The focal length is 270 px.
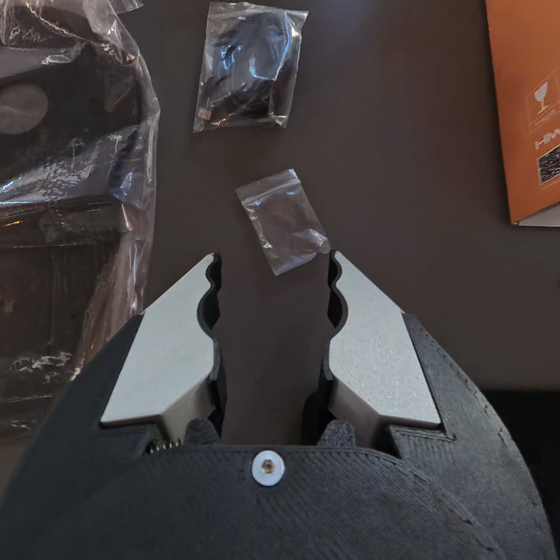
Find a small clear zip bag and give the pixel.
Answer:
(283, 221)

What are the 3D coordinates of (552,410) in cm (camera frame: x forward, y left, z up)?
(15.0, -14.7, -7.1)

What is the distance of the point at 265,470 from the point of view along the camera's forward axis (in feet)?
0.17

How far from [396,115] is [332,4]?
99 millimetres

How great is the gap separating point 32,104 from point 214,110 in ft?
0.39

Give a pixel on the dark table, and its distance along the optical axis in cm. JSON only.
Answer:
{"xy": [390, 130], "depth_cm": 18.5}

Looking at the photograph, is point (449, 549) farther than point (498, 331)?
No

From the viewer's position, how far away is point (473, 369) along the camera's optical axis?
16.2 centimetres

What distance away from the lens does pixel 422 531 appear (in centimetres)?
4.3

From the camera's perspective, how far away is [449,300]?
0.17 meters

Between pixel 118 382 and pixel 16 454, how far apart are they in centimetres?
14.3

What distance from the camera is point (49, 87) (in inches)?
6.91

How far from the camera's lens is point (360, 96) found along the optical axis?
0.19 meters

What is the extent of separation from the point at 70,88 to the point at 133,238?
11.2 centimetres

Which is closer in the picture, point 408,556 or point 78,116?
point 408,556

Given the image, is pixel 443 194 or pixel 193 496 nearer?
pixel 193 496

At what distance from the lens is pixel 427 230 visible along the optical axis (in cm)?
17.5

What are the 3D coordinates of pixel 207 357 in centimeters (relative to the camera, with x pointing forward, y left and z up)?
(7.7, 2.1, -2.2)

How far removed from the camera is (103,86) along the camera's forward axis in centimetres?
17.5

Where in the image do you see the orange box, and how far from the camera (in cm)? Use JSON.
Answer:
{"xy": [541, 77], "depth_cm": 15.6}
